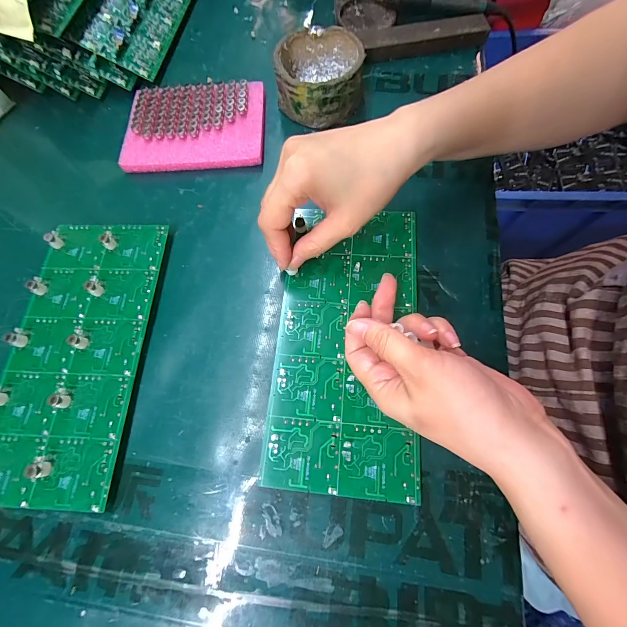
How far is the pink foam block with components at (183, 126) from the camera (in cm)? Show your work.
Opposite edges: (125, 132), (264, 123)
Real span ≈ 14.6 cm
Apparent span = √((264 − 125)² + (132 − 123)²) = 139 px
Focal length ≈ 310 px
Depth = focal length × real span ÷ apparent span = 310 × 14.6 ÷ 139 = 32.6 cm
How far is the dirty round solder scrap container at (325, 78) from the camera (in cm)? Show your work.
Opposite edges: (312, 27), (312, 129)
Real span ≈ 10.5 cm
Apparent span = 129 − 27 = 102 px
Depth = focal length × real span ÷ apparent span = 310 × 10.5 ÷ 102 = 31.9 cm
